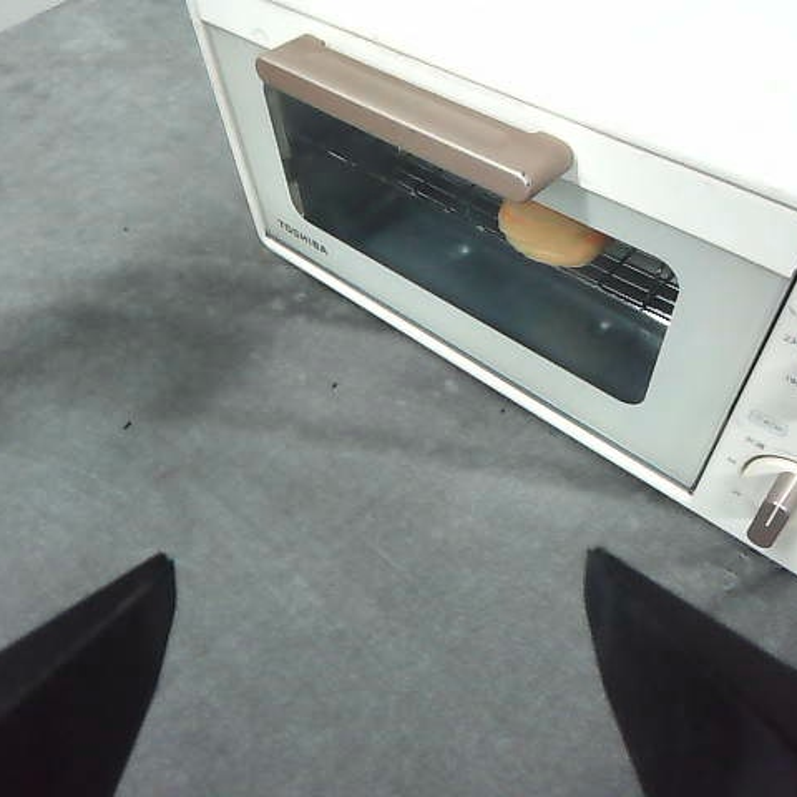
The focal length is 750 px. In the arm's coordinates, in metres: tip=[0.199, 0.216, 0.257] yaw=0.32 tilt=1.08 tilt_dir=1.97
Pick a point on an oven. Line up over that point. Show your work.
Oven: pixel (581, 215)
Where the gripper would land: below the picture
Error right in the picture ≈ 0.065 m
Error up in the picture ≈ 0.172 m
Picture right, in the arm's axes = (cos(yaw), sin(yaw)) = (cos(0.32), sin(0.32)) = (0.949, 0.315)
Picture up, in the arm's axes = (-sin(yaw), cos(yaw)) = (-0.315, 0.949)
Move = error right × picture right + error up × picture up = 0.065 × (0.949, 0.315) + 0.172 × (-0.315, 0.949) = (0.008, 0.184) m
Target = tip + move = (0.199, 0.216) + (0.008, 0.184) = (0.207, 0.400) m
Distance to move = √(0.008² + 0.184²) = 0.184 m
Lined up to begin with (within 0.02 m)? 0.184 ≥ 0.02, so no
